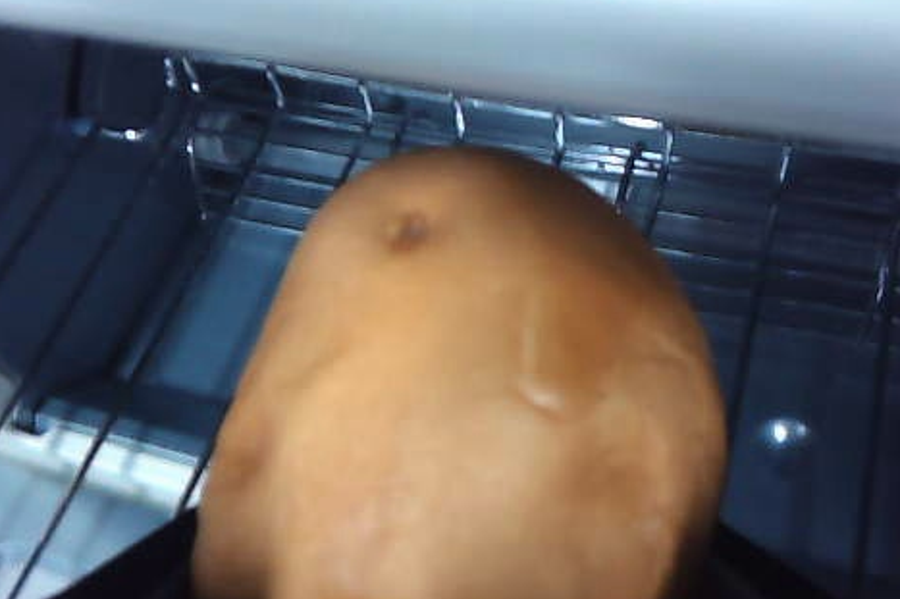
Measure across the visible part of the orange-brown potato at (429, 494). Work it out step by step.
Real size: about 5.1 cm
Edge pixels: (223, 431), (687, 574)
Size in the image = sqrt((687 - 223)^2 + (574 - 431)^2) = 486 px
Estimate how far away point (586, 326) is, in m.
0.085
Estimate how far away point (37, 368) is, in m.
0.205
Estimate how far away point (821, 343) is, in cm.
22.1
